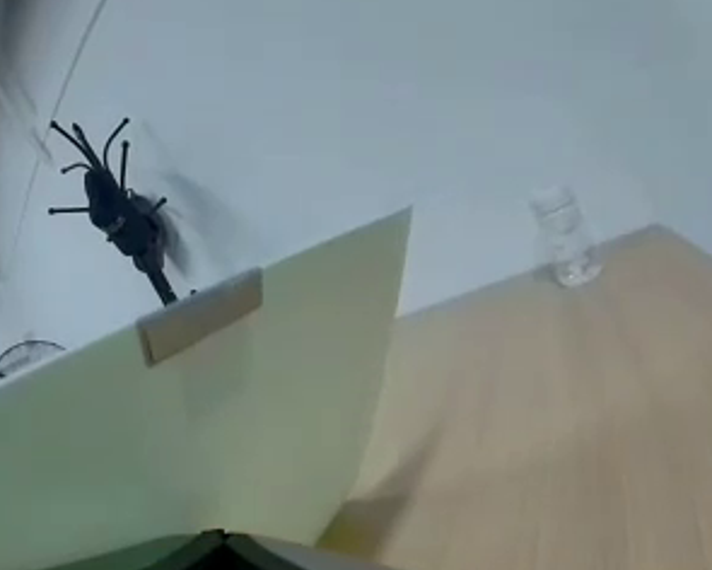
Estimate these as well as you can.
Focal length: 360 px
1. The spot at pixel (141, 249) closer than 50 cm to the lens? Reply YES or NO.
NO
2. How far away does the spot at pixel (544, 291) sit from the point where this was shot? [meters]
Around 0.625 m.
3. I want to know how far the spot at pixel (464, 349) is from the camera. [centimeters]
It's 54.6 cm away.
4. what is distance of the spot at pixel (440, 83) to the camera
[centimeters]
Maybe 72.3 cm.
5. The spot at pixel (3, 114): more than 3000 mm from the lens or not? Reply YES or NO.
NO
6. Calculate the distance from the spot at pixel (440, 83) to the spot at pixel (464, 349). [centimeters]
I get 51.0 cm.
